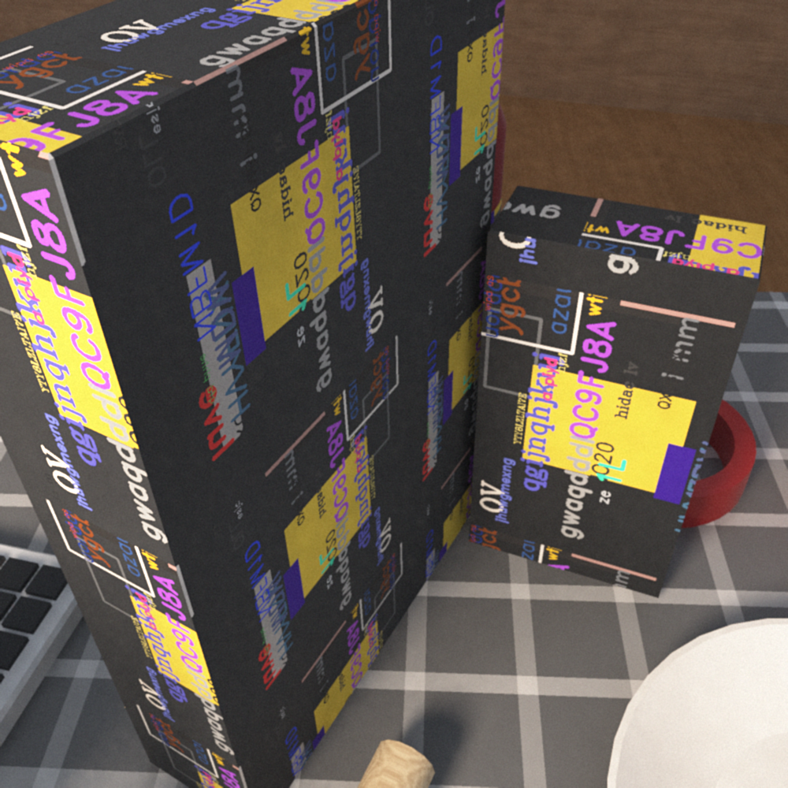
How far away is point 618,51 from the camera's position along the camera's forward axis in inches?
107.02

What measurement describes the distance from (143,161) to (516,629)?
301 mm

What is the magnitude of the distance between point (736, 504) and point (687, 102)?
2.644m

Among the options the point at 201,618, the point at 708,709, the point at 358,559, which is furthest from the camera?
the point at 708,709

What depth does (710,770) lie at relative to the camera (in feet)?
1.094

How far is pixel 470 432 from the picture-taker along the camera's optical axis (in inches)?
15.61

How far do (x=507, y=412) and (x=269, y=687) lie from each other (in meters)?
0.154

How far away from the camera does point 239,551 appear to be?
0.239 meters

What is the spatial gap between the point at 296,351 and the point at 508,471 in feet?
0.600

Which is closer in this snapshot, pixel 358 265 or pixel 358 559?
pixel 358 265

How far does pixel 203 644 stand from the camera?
238 mm

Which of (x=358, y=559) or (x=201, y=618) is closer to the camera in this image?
(x=201, y=618)

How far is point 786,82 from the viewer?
2.613 meters

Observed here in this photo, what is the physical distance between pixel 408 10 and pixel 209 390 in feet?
0.386

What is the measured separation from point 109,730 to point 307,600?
135 mm

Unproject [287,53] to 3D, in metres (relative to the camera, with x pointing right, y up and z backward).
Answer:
(-0.024, 0.077, -0.186)

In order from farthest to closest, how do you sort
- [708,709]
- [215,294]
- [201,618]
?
[708,709] > [201,618] > [215,294]

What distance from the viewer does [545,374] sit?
1.126 ft

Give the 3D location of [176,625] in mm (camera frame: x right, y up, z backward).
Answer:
(-62, -67, -236)

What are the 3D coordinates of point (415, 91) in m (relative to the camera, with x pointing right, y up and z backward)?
(0.006, 0.089, -0.243)

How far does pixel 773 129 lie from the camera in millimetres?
2667

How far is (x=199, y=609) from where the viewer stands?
0.230m
